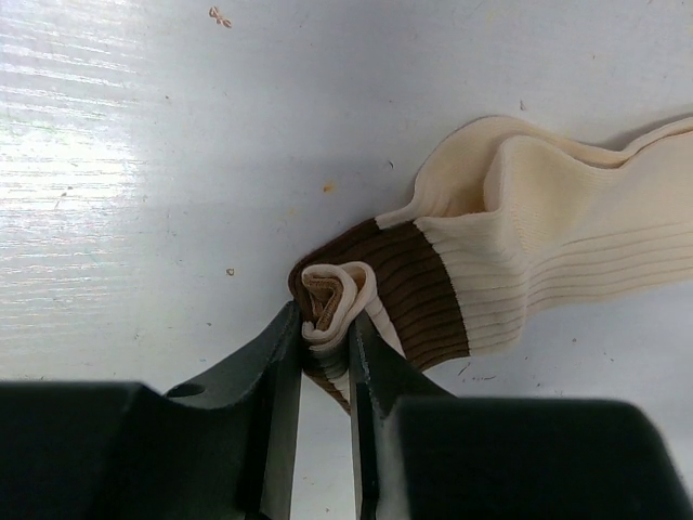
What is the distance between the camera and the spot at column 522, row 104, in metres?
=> 0.142
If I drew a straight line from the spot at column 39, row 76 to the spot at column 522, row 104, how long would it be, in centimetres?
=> 14.1
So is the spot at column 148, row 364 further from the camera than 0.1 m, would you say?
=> yes
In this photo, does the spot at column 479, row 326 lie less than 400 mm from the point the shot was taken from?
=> yes
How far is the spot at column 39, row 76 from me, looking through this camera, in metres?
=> 0.103
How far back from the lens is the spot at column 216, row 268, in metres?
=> 0.143
